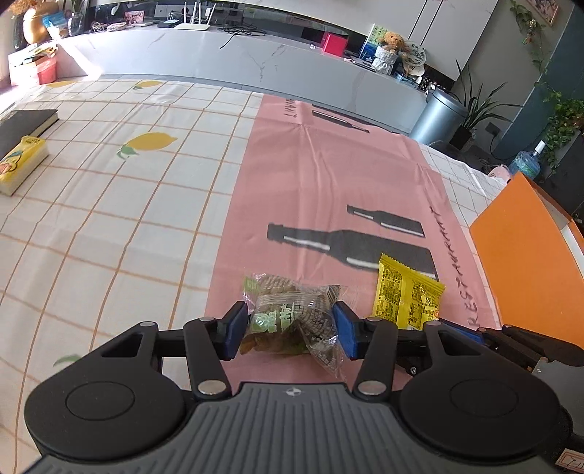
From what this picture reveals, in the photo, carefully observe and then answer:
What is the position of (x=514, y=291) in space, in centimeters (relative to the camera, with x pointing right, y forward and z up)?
(25.1, 22.8, -5.3)

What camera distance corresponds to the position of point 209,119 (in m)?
0.31

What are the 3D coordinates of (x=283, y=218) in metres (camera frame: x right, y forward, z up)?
(-0.008, 0.239, 0.023)

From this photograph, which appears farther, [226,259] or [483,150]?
[483,150]

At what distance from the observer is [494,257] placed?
27.1cm

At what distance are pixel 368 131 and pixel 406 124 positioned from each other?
146.3 cm

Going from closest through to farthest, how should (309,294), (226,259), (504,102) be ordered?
(309,294), (226,259), (504,102)

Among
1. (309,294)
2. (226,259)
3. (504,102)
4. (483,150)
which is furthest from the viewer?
(483,150)

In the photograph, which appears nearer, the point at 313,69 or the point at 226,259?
the point at 226,259

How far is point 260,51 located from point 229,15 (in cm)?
39.7

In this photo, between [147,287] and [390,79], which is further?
[390,79]

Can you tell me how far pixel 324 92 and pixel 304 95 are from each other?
123mm

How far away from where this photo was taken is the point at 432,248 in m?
0.28

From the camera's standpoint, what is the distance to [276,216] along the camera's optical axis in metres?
0.24

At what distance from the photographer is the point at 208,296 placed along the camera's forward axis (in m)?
0.17

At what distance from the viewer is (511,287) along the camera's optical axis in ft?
0.77

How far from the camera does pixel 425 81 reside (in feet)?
4.81

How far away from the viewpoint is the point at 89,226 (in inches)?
6.96

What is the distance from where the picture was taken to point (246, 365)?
154mm

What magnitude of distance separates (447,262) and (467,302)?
0.05m

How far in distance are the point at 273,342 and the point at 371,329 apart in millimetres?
58

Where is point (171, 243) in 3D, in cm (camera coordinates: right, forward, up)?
(-9.2, 19.2, 0.1)

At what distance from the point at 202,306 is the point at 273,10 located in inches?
72.37
